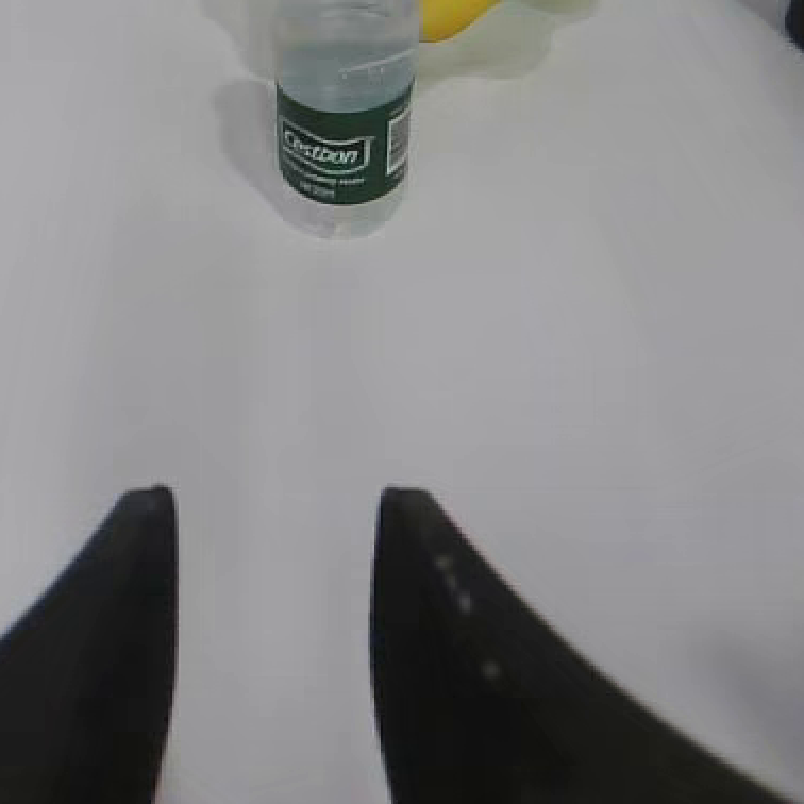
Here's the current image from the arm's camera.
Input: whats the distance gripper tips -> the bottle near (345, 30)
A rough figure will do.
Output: 31 centimetres.
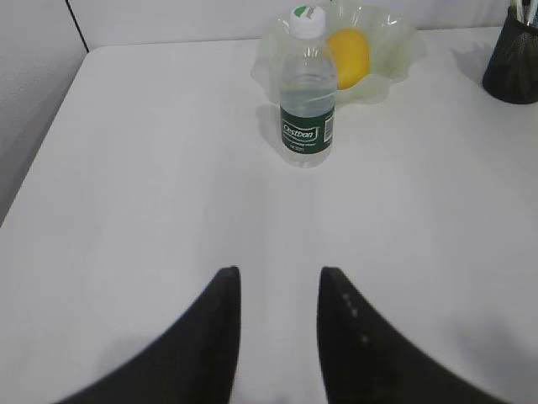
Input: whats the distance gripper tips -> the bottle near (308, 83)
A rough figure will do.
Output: 31 centimetres.
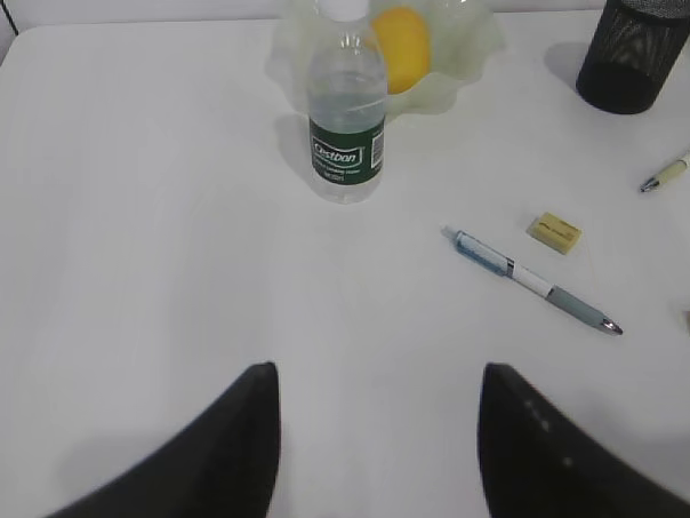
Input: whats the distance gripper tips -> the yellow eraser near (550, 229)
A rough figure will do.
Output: 36 centimetres.
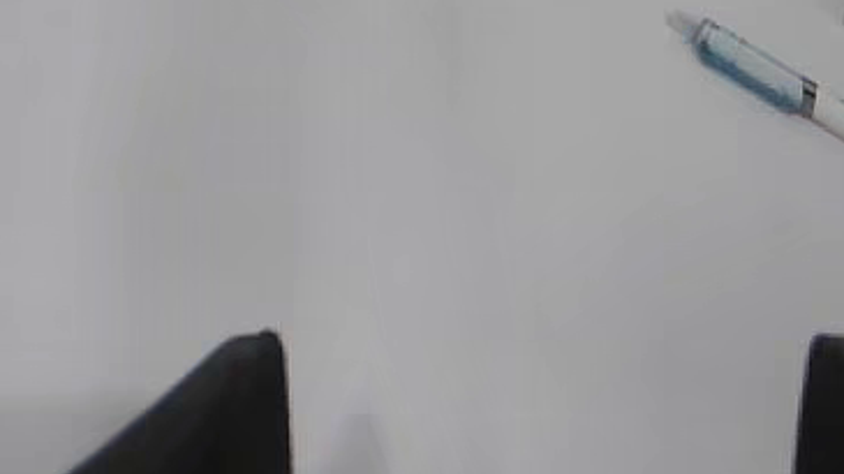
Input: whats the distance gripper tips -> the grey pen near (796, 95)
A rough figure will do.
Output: 31 centimetres.
